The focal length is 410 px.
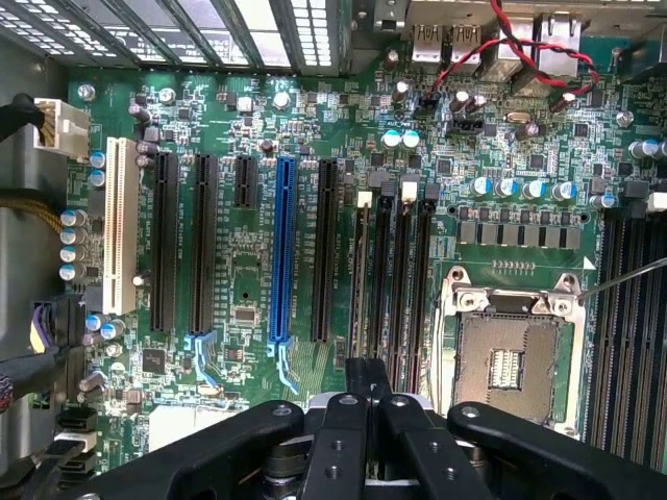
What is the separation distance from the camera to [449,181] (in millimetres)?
206

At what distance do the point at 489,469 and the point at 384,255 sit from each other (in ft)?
0.389

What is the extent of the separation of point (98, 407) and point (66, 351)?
40 mm

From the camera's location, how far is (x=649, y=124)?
20.2cm

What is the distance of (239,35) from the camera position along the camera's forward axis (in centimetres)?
16.9

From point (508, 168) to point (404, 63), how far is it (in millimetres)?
74

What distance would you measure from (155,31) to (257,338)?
147 mm

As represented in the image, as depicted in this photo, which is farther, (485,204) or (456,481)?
(485,204)

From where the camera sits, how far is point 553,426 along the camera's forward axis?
0.684ft

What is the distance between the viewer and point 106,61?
20.2 cm

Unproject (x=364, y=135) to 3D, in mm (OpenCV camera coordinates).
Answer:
(16, -60, 206)

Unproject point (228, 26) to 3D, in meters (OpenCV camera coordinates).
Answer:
(-0.041, -0.090, 0.160)

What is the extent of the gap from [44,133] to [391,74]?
0.163m

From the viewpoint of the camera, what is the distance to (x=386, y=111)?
0.674 ft

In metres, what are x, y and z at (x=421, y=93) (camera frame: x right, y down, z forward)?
(0.044, -0.080, 0.203)

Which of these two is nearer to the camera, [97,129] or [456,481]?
[456,481]

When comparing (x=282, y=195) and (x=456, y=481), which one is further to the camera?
(x=282, y=195)

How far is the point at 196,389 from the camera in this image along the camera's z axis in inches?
8.49

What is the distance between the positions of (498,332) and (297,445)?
141 millimetres

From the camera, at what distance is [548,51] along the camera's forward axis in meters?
0.173

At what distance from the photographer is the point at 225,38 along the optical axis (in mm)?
172

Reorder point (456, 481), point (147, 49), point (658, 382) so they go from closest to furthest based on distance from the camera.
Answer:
1. point (456, 481)
2. point (147, 49)
3. point (658, 382)

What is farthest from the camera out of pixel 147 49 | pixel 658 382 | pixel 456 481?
pixel 658 382
